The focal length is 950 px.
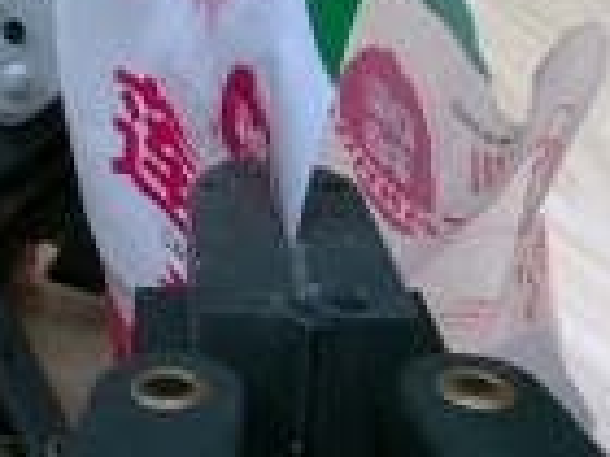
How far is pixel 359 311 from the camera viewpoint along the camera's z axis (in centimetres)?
8.1

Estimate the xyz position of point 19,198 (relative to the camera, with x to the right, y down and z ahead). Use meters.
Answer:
(-0.064, -0.007, 0.208)

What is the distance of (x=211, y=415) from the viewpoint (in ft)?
0.224

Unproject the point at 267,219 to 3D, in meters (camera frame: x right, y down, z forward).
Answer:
(-0.004, -0.001, 0.098)

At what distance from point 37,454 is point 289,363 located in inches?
5.39

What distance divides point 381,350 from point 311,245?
15mm

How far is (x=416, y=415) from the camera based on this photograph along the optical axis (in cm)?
7.1

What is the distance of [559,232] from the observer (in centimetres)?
29.8

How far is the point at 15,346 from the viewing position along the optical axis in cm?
20.6

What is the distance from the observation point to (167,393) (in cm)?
7.3

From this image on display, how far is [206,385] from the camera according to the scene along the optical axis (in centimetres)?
7.2

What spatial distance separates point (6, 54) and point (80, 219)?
69 millimetres

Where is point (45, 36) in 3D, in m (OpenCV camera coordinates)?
(-0.049, -0.036, 0.174)

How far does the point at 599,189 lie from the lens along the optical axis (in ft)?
1.008

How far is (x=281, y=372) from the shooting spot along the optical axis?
0.081 m
